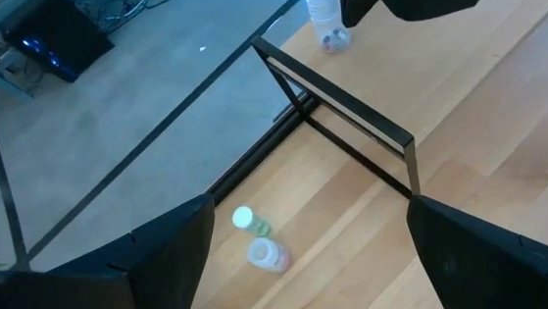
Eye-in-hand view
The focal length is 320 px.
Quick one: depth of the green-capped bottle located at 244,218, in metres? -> roughly 0.38m
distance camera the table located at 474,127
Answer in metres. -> roughly 0.39m
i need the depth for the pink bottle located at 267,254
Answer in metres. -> roughly 0.35m
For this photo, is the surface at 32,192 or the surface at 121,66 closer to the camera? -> the surface at 32,192
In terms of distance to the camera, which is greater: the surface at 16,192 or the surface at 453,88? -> the surface at 16,192
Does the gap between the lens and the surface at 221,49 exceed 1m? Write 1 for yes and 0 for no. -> 1
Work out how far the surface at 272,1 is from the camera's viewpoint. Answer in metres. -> roughly 2.07m
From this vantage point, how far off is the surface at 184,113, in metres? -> roughly 1.87m
